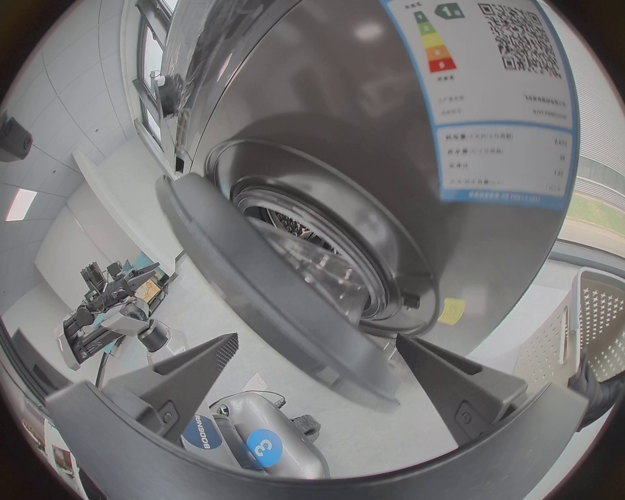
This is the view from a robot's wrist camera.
3D distance between the spot at x=322, y=143 and the spot at x=391, y=317 ... 24 cm
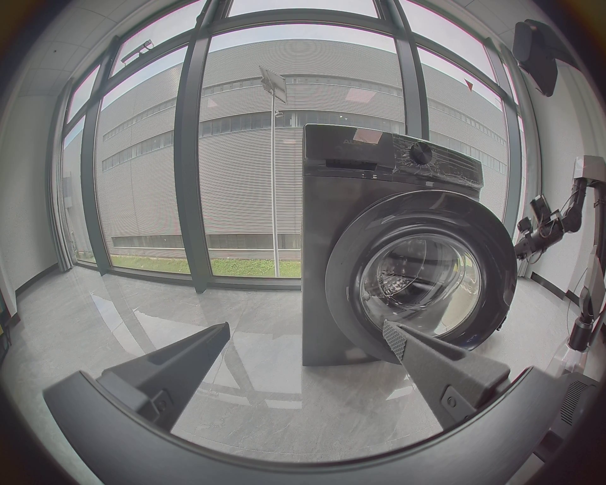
3D distance between the spot at x=443, y=194 and the machine at pixel x=354, y=188 ... 24 cm
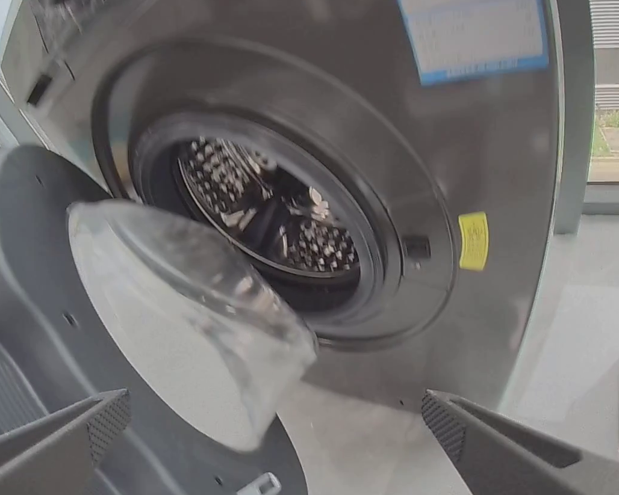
3D distance between the spot at x=194, y=110 and the drum at pixel x=269, y=208 ... 46 cm
